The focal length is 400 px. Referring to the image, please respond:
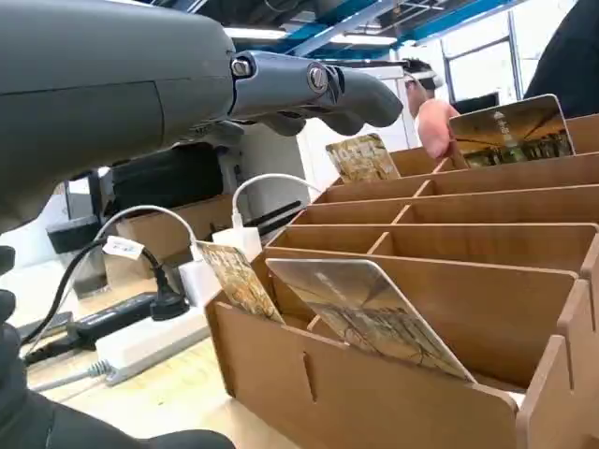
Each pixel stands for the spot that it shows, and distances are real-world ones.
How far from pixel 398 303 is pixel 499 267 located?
0.06 meters

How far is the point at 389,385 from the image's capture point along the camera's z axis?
0.14m

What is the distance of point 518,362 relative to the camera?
15.7 cm

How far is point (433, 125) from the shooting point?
251 millimetres

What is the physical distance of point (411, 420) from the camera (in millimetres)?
139

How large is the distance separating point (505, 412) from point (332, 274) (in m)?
0.06

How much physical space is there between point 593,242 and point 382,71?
0.42m

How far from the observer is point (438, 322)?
0.584ft

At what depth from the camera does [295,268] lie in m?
0.13

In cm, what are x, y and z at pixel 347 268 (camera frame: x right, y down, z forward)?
(1.3, 1.2, 10.8)

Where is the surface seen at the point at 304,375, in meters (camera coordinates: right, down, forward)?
(0.002, 0.069, 0.183)

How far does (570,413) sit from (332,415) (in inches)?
3.61

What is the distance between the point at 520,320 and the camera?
0.15 m

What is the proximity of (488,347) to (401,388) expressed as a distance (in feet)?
0.16

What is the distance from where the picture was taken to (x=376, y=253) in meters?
0.21

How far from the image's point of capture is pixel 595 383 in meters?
0.13

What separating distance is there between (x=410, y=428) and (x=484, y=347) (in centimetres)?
4.9

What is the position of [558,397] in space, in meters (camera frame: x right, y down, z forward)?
(0.071, 0.048, 0.110)
